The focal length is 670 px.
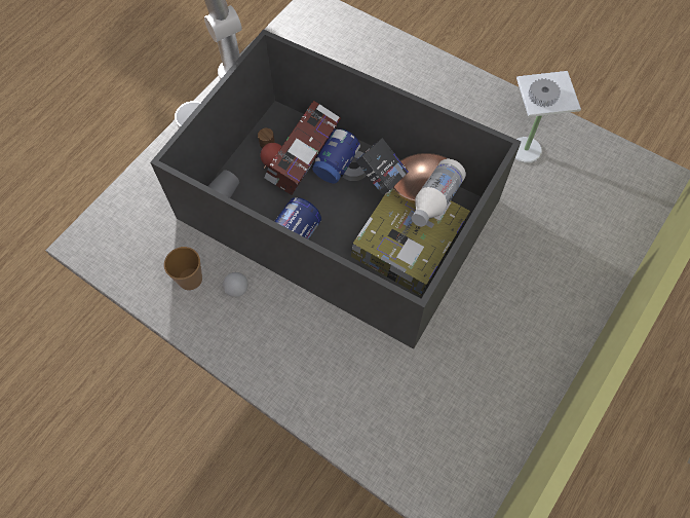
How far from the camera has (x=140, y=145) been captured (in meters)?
2.74

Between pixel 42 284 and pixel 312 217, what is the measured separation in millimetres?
1508

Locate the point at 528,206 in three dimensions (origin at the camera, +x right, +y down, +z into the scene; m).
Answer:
(0.403, -0.117, 1.498)

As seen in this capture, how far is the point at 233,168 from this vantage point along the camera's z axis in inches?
60.96

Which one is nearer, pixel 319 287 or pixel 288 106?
pixel 319 287

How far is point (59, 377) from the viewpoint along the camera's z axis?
7.562 feet

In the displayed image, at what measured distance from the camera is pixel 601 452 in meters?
2.18

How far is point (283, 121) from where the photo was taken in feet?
5.27

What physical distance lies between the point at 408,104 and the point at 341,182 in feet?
0.81

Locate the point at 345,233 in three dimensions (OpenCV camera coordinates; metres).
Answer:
(0.001, -0.055, 1.468)

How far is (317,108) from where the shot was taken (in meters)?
1.48

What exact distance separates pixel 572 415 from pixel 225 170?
87.1 centimetres

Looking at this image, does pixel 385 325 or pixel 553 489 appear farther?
pixel 385 325

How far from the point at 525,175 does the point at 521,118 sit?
0.521 feet

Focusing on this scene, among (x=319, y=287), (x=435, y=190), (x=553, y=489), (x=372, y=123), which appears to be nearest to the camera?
(x=553, y=489)

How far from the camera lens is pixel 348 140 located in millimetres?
1470

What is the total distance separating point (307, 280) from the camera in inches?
53.48
